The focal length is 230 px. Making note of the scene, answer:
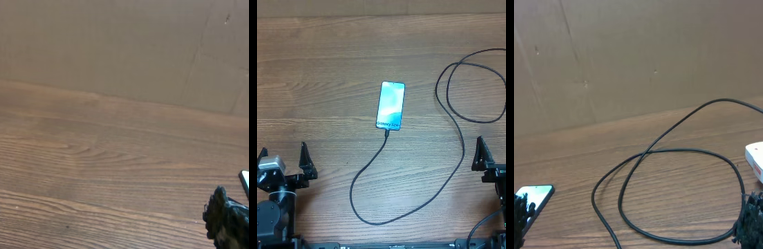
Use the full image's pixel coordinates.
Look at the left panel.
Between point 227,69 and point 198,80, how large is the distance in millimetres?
73

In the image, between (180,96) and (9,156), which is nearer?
(9,156)

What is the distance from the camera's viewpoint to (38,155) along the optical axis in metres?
0.359

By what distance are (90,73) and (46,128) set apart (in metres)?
0.234

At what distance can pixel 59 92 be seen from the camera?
1.912 ft

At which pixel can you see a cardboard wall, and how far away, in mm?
(90, 41), 562 mm

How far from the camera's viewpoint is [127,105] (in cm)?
58.5

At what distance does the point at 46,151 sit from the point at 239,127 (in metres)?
0.462

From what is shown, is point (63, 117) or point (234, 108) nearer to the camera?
point (63, 117)

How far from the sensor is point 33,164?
0.338m

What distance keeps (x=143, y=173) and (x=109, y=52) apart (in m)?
0.342

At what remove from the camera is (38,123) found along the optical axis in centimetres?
44.0

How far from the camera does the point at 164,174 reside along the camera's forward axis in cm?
37.3

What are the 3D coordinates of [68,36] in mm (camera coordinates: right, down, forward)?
(-141, -223, 557)

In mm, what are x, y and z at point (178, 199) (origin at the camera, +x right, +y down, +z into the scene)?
(76, 108, 331)

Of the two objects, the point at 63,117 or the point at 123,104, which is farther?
the point at 123,104

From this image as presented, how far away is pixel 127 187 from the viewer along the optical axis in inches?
13.16

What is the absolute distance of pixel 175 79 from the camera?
23.87 inches
